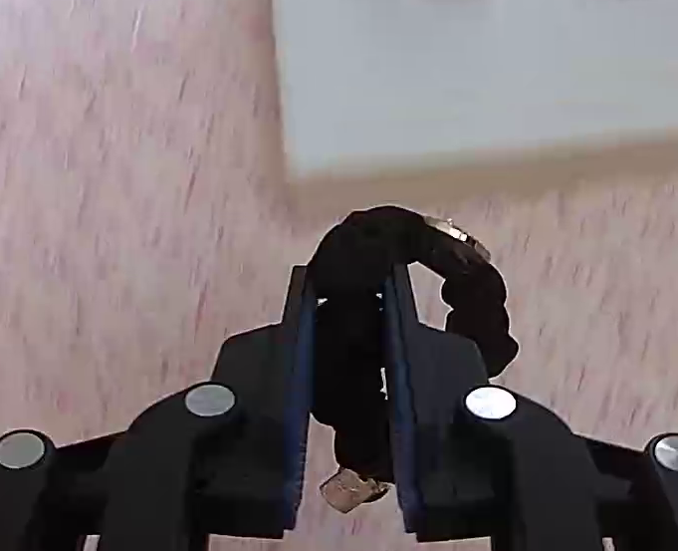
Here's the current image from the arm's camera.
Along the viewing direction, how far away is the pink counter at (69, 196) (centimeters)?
28.1
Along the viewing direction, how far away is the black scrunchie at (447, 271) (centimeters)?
12.6
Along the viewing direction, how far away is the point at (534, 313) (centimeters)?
24.5
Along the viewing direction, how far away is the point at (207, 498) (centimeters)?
7.1
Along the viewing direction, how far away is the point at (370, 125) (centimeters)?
29.4
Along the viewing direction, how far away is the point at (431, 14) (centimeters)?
33.0
